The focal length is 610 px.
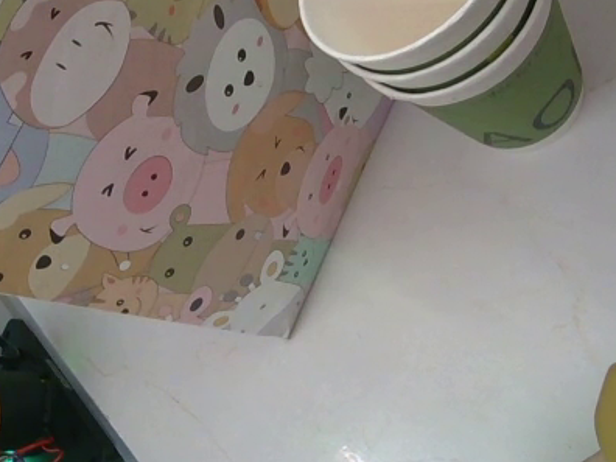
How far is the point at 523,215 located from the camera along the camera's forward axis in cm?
31.7

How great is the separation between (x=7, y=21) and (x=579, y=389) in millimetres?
278

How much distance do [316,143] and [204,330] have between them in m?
0.176

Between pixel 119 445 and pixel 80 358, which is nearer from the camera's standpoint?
pixel 119 445

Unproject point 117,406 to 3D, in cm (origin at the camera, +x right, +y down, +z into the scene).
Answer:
(-14.4, 13.2, 47.0)

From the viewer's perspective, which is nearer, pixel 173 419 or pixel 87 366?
pixel 173 419

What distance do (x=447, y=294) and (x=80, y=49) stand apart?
0.220 m

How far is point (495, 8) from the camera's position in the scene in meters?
0.203

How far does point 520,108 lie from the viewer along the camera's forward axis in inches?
10.40

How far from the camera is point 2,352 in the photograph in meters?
0.551

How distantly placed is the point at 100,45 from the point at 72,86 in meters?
0.018

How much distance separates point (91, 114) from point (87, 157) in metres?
0.018

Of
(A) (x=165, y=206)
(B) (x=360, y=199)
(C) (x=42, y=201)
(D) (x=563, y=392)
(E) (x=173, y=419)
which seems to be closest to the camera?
(C) (x=42, y=201)

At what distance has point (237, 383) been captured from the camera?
1.330ft

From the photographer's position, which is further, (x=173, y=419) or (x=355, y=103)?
(x=173, y=419)

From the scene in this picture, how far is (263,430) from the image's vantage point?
1.262ft

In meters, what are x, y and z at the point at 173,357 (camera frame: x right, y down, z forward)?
(-0.097, 0.090, 0.445)

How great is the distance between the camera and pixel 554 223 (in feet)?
1.006

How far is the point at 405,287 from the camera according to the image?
348mm

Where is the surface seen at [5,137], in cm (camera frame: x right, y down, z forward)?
(-10.6, -3.3, 20.7)

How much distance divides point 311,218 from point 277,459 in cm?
14.6

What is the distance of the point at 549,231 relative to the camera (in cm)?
30.8

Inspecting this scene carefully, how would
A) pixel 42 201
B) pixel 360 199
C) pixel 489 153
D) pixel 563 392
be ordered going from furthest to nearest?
pixel 360 199
pixel 489 153
pixel 563 392
pixel 42 201
